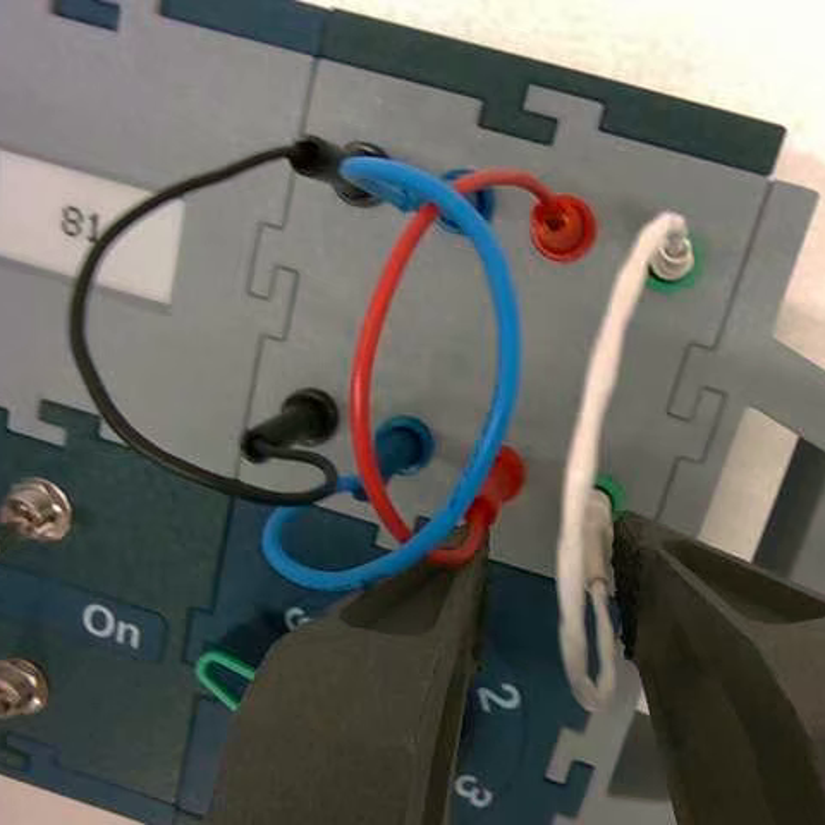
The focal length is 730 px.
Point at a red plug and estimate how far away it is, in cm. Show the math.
Position in the image: (562, 222)
Edge pixels: (562, 195), (562, 262)
Apparent size = 262 − 195 = 67 px
Physical size ≈ 1.4 cm
Depth = focal length × physical size ÷ apparent size = 730 × 1.4 ÷ 67 = 15.3 cm
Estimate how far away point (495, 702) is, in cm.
18.3
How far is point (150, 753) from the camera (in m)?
0.201
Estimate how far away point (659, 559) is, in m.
0.112
